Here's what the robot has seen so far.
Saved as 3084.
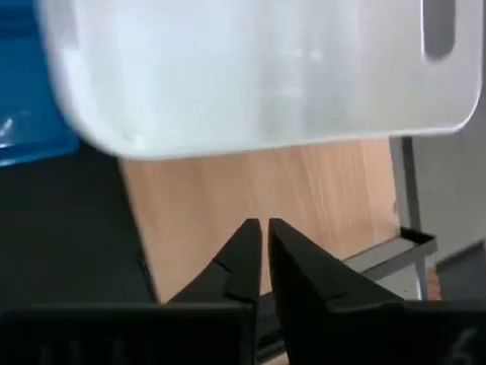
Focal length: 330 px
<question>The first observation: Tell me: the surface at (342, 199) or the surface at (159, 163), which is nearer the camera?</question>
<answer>The surface at (159, 163)</answer>
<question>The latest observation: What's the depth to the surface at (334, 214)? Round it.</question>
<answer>25 centimetres</answer>
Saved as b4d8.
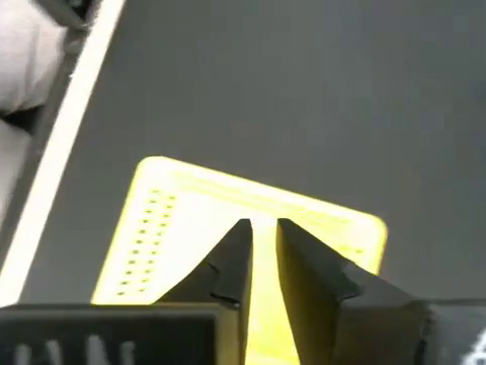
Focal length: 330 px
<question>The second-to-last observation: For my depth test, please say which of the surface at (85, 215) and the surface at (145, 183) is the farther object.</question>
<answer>The surface at (85, 215)</answer>
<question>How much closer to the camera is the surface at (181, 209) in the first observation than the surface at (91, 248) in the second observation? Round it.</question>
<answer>6 centimetres</answer>
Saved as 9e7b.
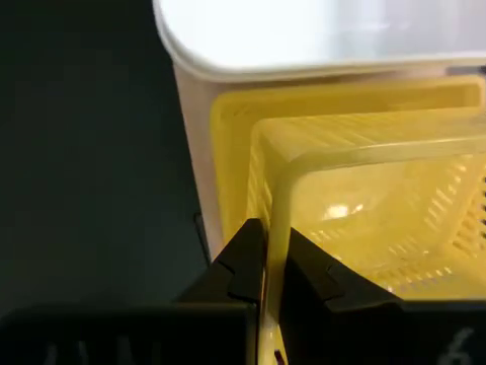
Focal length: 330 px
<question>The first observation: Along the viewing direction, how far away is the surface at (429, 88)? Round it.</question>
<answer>17 centimetres</answer>
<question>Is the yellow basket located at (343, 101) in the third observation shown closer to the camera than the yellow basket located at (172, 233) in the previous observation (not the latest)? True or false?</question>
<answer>True</answer>
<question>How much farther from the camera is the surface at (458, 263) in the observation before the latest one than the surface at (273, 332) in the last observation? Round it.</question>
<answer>15 centimetres</answer>
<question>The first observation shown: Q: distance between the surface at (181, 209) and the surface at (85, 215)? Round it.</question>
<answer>16 centimetres</answer>
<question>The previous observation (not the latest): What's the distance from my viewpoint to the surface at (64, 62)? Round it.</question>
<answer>29 centimetres</answer>
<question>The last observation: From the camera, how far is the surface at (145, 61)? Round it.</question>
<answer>34 centimetres</answer>
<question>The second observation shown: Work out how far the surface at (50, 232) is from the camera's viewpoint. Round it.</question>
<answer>27 centimetres</answer>
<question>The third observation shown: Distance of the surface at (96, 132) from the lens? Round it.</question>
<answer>34 centimetres</answer>
